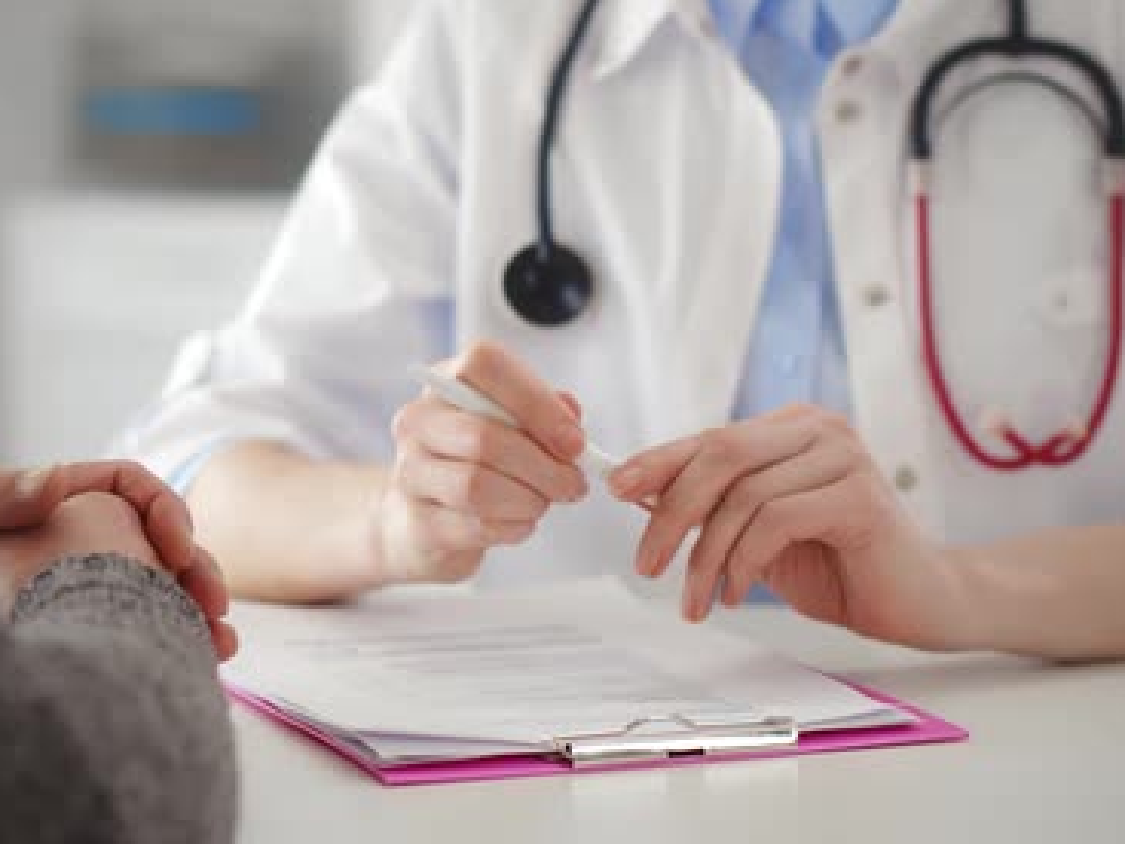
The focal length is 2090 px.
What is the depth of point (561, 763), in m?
0.906
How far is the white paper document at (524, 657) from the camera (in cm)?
102.8
